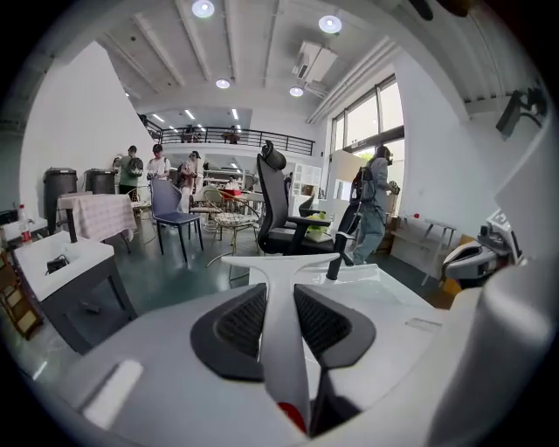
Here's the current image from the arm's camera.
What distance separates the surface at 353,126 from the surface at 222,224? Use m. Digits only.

5.31

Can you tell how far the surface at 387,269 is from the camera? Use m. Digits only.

1.49

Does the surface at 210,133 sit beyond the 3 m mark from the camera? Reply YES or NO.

YES.

